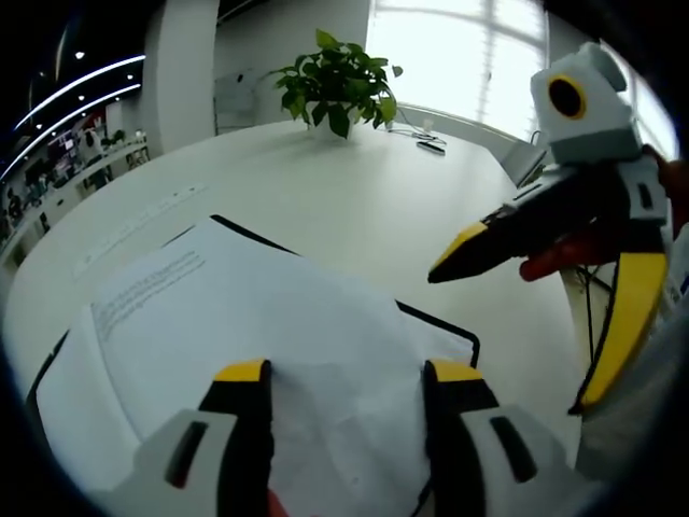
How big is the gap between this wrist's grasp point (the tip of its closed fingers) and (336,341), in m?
0.021

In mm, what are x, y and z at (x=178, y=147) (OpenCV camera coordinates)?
(-1874, -1232, 1761)

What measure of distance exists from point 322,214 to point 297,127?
839 mm

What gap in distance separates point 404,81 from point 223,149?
77.58 inches

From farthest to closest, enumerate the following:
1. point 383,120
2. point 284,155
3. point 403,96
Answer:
point 403,96 → point 383,120 → point 284,155

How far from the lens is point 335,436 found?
8.8 cm

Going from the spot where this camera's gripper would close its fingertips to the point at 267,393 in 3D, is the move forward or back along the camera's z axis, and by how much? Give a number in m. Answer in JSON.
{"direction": "back", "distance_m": 0.032}

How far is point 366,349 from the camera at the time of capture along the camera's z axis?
0.127 meters

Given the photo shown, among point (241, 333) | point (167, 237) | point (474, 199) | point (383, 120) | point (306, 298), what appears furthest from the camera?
point (383, 120)

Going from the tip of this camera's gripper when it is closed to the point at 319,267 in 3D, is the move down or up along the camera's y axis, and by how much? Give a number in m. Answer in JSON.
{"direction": "up", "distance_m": 0.051}

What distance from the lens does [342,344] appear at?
0.131 m

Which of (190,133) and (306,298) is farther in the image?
(190,133)

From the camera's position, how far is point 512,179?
2.022 ft

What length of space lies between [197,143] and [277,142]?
0.430m

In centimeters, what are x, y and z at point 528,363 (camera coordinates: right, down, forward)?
(15.1, 8.8, 12.9)

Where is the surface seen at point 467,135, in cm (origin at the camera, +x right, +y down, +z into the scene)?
(112.0, -115.1, 167.9)

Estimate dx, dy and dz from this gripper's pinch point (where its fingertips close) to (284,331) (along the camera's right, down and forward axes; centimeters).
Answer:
(-4.4, -1.2, 2.1)

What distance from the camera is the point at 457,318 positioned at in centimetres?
16.7

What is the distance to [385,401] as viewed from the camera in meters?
0.102

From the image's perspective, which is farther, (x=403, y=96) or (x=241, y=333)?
(x=403, y=96)

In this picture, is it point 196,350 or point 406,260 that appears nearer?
point 196,350

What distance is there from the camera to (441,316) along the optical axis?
0.552 ft

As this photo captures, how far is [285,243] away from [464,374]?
192 mm

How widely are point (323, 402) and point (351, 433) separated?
2.3 centimetres

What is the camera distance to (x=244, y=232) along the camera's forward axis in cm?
23.1

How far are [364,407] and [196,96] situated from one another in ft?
9.733

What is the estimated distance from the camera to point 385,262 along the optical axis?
21.4 centimetres
